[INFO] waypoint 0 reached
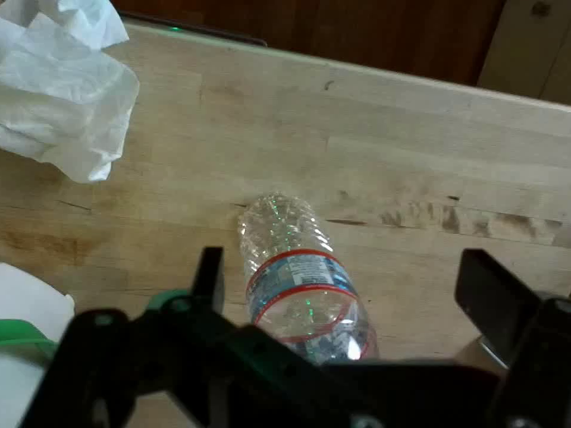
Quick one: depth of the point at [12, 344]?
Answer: Around 9.8 inches
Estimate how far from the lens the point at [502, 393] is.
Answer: Around 3.1 inches
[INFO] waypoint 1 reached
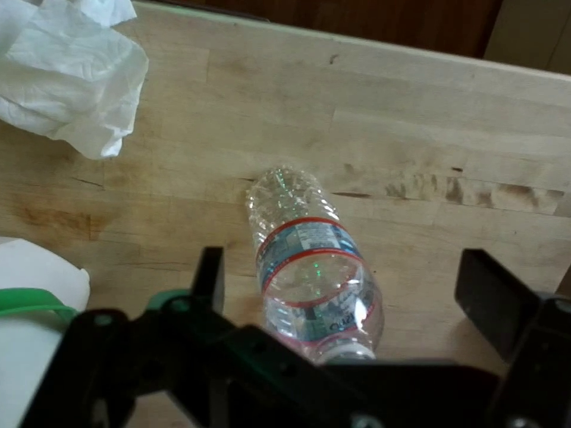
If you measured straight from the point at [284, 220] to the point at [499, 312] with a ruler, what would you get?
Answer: Around 5.8 inches
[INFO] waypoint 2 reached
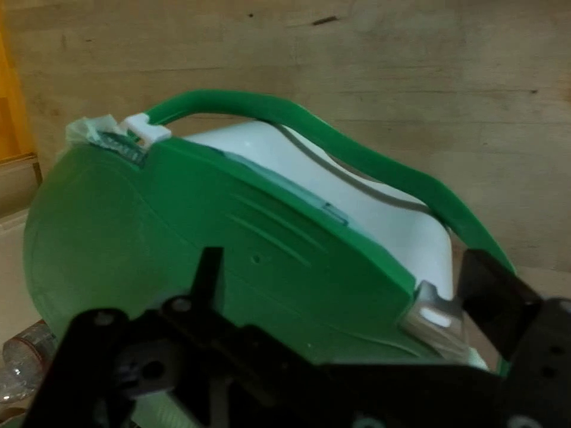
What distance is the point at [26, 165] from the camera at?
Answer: Around 71.4 inches
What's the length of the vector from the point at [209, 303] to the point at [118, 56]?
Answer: Around 15.9 inches
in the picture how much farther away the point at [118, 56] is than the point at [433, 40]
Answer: Around 4.1 inches
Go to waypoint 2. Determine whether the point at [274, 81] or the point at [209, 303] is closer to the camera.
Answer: The point at [209, 303]
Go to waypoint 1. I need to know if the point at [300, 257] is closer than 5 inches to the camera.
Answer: No
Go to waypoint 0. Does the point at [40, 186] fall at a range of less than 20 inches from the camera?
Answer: Yes
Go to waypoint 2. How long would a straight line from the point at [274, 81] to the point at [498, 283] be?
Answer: Around 11.9 inches
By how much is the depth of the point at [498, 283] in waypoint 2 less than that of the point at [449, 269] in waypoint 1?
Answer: 11.2 inches
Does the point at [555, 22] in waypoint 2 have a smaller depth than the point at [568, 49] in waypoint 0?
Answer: Yes
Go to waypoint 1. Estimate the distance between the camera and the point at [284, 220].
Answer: Around 10.5 inches
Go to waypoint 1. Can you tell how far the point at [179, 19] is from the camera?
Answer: Around 11.5 inches
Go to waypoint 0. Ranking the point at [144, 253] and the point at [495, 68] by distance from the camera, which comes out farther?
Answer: The point at [495, 68]
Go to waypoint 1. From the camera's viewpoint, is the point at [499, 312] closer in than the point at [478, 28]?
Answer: Yes
